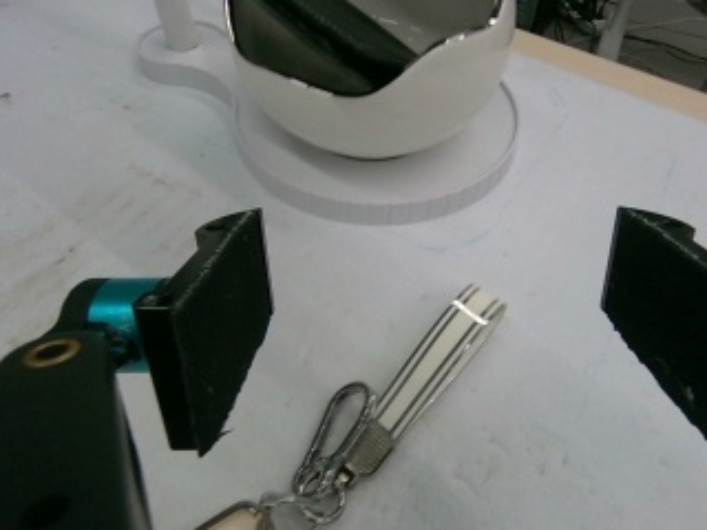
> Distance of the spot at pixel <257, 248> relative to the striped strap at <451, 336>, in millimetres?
My estimate is 102 millimeters.
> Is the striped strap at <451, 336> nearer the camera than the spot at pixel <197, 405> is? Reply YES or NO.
NO
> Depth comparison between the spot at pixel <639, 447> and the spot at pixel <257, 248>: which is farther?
The spot at pixel <639, 447> sits farther back.
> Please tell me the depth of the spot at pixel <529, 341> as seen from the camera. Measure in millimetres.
I'd say 203 millimeters.
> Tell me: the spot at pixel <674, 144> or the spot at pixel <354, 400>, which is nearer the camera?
The spot at pixel <354, 400>.
